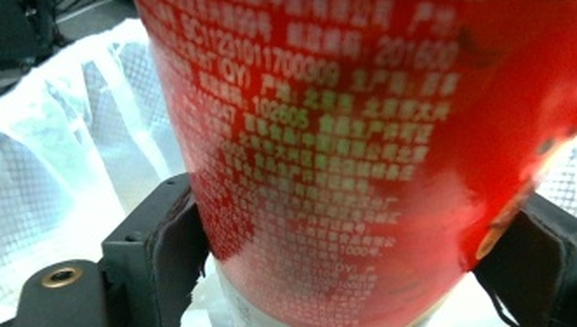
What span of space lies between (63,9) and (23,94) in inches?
72.58

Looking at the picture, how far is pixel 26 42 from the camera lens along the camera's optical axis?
1.340 m

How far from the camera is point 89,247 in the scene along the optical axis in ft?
0.551

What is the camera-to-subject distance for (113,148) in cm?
18.8

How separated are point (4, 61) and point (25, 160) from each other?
1513mm

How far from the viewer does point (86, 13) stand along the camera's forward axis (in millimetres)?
1655

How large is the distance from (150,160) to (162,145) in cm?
1.1

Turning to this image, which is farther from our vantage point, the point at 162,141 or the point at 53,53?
the point at 53,53

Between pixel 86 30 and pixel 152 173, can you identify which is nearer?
pixel 152 173

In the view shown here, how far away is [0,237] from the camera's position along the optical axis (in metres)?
0.134

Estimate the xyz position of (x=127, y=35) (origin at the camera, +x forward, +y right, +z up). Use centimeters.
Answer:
(17.6, -7.3, 5.8)

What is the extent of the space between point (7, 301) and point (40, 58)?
157.7 cm

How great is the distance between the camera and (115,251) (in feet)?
0.232

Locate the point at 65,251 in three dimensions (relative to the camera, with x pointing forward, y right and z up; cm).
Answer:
(15.9, -9.3, -3.7)

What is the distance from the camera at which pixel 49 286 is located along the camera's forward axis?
64 millimetres

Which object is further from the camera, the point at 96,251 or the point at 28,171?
the point at 96,251

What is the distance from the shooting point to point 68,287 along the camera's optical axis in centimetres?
6.4
